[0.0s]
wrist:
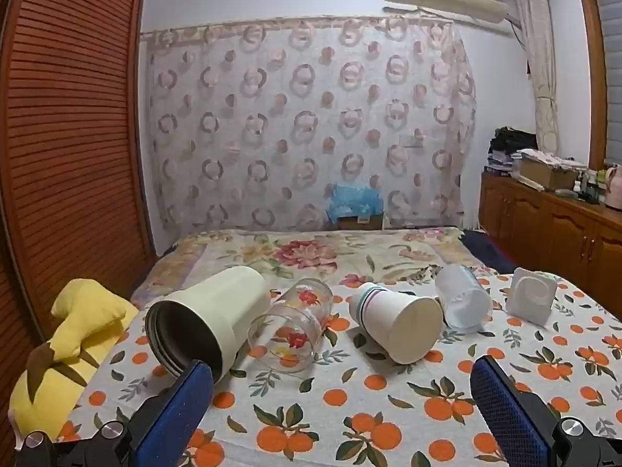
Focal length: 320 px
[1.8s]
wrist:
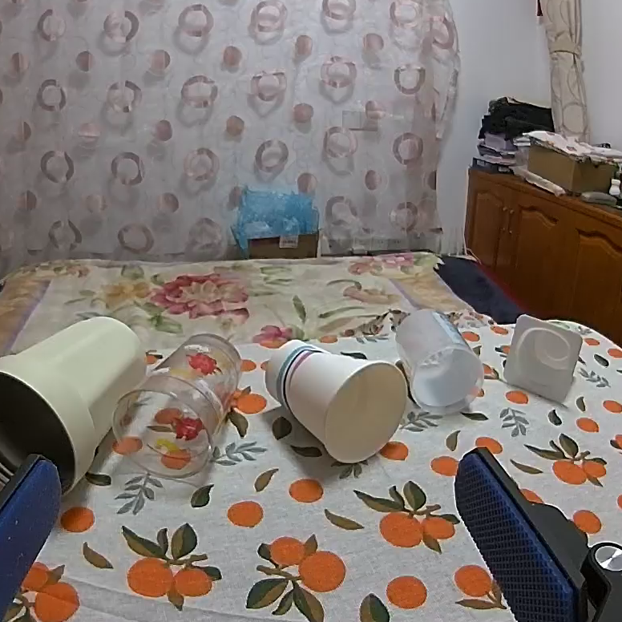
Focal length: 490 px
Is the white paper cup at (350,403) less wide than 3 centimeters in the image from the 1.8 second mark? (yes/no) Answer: No
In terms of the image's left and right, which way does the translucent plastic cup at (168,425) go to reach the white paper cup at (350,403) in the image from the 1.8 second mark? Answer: Right
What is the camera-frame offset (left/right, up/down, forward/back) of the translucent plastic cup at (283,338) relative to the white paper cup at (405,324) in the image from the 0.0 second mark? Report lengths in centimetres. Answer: Left by 12.4 centimeters, down by 2.6 centimeters, forward by 5.7 centimeters
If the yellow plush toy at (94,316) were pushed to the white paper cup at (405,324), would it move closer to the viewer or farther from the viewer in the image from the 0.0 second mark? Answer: Closer
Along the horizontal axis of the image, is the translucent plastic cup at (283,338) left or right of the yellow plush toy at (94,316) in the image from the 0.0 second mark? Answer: Right
